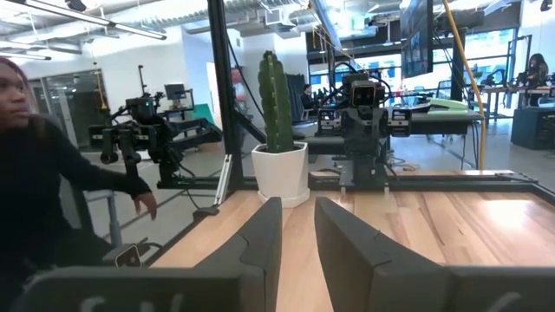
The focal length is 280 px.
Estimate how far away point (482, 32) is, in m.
4.859
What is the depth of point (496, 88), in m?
4.841
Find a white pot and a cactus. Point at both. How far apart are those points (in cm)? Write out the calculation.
White pot: at (280, 168), depth: about 64.3 cm
Cactus: at (272, 89), depth: about 63.5 cm
Difference in the image plane: about 17.9 cm
Depth difference = 64.3 - 63.5 = 0.8 cm
Straight-line distance = sqrt(difference in the image plane^2 + depth difference^2) = sqrt(17.9^2 + 0.8^2) = 17.9 cm
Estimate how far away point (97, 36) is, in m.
5.132
